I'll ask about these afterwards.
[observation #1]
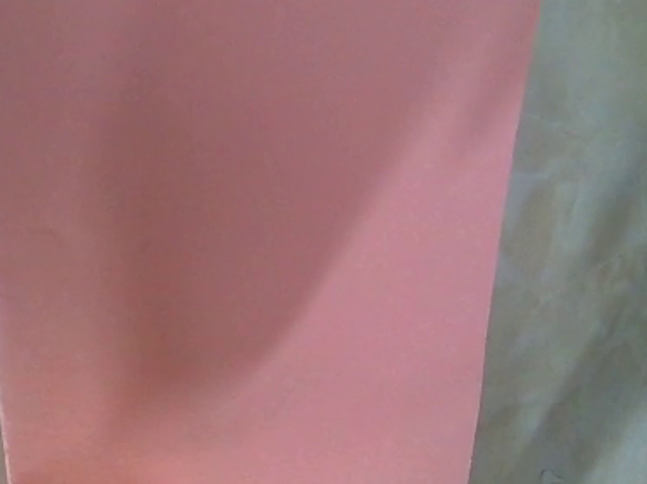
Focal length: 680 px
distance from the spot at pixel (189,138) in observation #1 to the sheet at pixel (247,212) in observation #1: 1.7 centimeters.
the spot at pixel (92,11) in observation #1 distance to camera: 9.0 centimeters.
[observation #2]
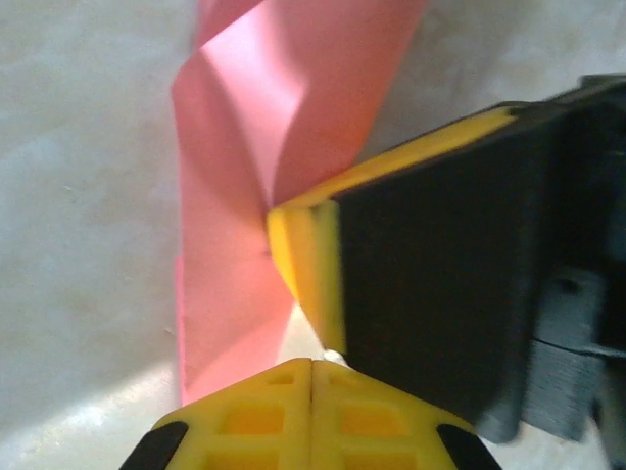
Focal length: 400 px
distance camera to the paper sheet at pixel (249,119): 10.1 centimeters.
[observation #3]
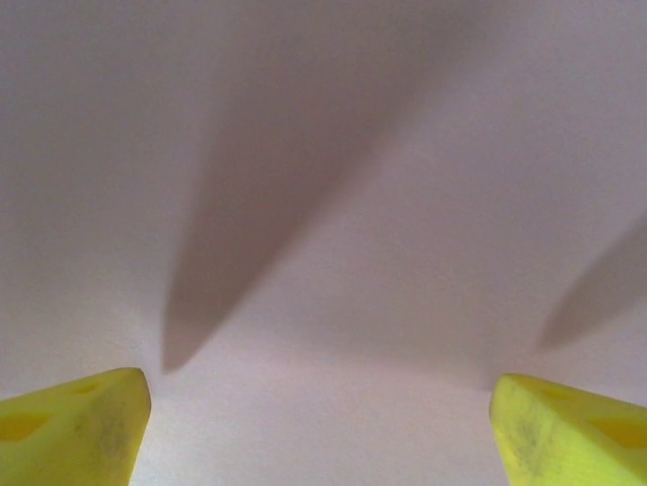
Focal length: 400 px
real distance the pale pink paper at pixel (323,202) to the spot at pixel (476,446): 7.9 centimeters.
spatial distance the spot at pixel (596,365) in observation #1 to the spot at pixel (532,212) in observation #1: 7.6 centimeters.
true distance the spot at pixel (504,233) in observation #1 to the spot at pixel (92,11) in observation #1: 11.4 centimeters.
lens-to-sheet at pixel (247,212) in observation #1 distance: 11.6 centimeters.
